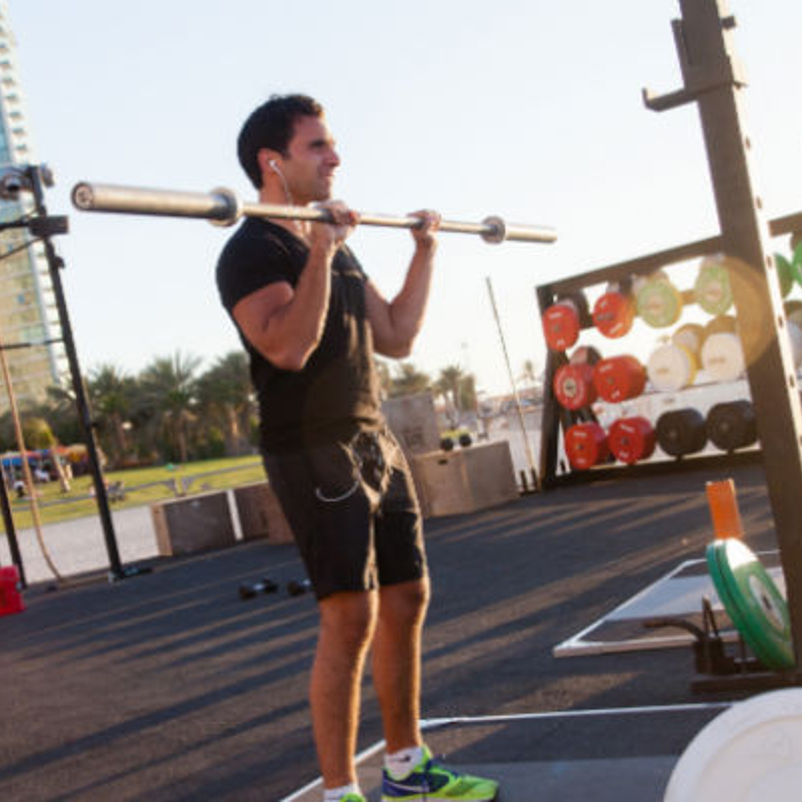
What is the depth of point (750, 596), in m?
2.990
